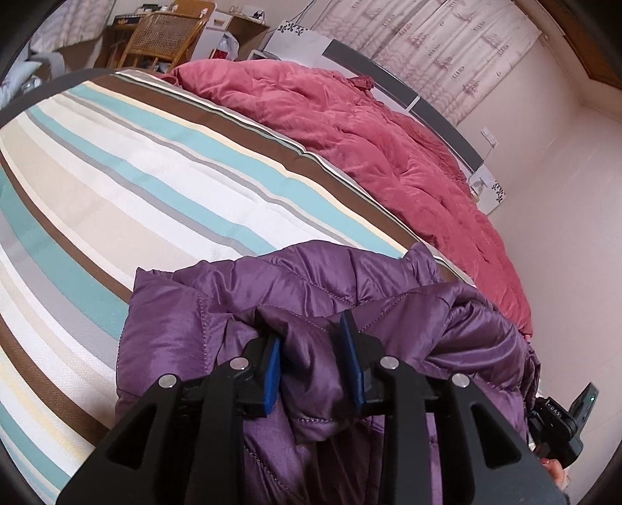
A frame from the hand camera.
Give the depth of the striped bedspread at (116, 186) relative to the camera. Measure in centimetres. 11.6
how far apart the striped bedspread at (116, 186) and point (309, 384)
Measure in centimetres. 16.7
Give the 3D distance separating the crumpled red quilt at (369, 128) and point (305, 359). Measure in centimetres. 62.3
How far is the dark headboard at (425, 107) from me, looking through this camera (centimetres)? 159.5
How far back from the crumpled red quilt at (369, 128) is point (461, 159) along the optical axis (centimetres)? 122.3
